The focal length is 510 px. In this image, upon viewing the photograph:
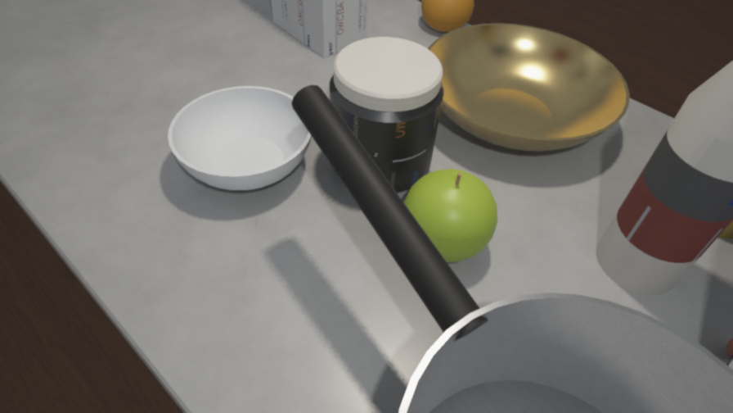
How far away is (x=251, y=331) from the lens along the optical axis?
0.335 meters

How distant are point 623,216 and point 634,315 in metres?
0.125

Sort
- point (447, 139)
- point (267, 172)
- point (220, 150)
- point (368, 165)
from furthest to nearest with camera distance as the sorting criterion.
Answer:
point (447, 139)
point (220, 150)
point (267, 172)
point (368, 165)

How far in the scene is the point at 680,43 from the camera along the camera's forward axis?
6.340ft

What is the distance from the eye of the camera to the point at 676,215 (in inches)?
12.30

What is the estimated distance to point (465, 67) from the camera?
0.530m

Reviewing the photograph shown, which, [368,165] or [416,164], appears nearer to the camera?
[368,165]

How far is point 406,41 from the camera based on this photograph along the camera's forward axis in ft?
1.314

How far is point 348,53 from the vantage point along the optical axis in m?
0.385

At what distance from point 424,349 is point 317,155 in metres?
0.203

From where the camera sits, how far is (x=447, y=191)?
34.3cm

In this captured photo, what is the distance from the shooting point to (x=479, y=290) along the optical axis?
0.365 meters

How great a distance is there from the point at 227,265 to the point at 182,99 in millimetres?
213

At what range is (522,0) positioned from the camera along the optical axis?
2.121 m

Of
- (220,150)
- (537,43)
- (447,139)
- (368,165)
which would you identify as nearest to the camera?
(368,165)

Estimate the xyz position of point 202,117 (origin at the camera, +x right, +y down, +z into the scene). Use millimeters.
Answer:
(-143, -78, 442)

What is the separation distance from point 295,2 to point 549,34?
0.894ft

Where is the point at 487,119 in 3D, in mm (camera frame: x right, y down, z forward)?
(118, -85, 494)

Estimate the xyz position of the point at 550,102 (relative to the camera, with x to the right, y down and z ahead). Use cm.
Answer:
(18.7, -10.5, 51.5)

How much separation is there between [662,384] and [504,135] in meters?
0.217

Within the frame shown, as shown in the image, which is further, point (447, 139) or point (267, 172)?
point (447, 139)

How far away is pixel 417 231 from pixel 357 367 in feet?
0.363

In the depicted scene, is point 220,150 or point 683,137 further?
point 220,150
